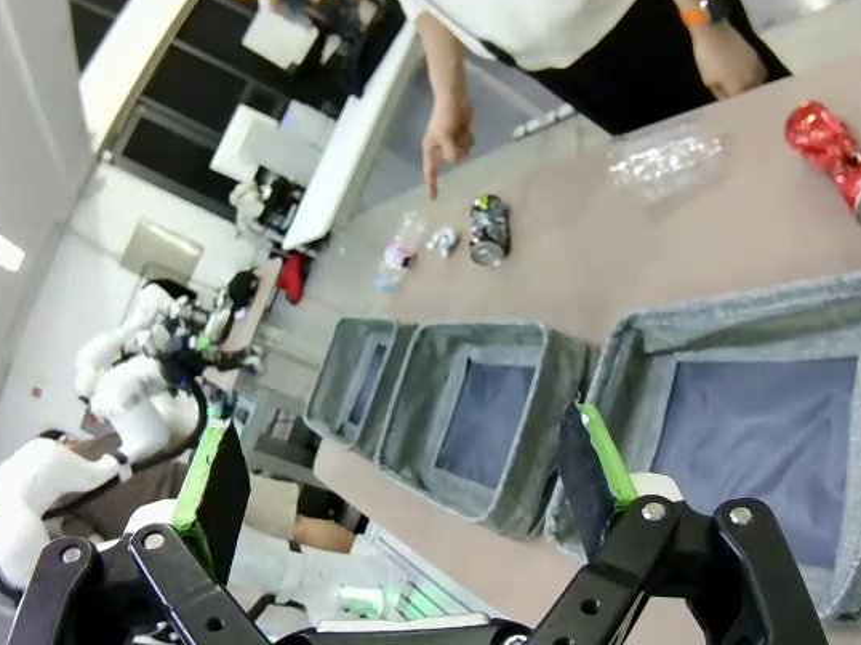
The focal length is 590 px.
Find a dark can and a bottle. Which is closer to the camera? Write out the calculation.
Dark can: at (490, 220), depth ≈ 88.4 cm
Bottle: at (402, 252), depth ≈ 115.7 cm
Depths: 88.4 < 115.7
Answer: dark can
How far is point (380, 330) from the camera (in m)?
1.092
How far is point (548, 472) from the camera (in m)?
0.559
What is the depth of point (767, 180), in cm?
47.5
